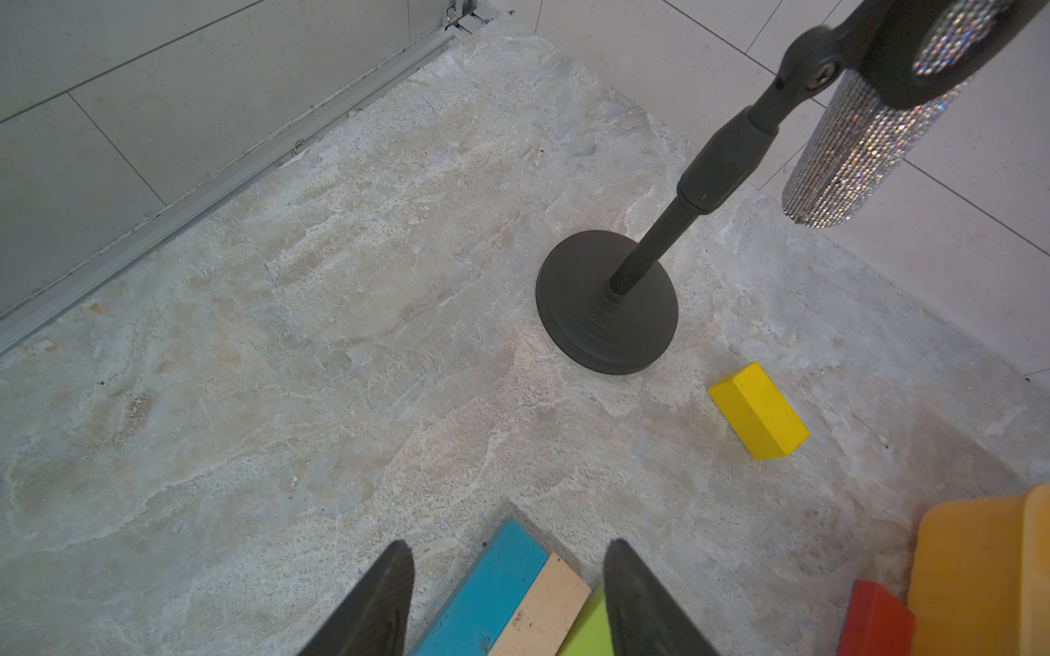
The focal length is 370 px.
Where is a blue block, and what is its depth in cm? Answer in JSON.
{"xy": [468, 625], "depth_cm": 18.6}
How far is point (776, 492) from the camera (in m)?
0.258
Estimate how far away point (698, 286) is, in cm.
31.1
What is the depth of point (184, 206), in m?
0.292
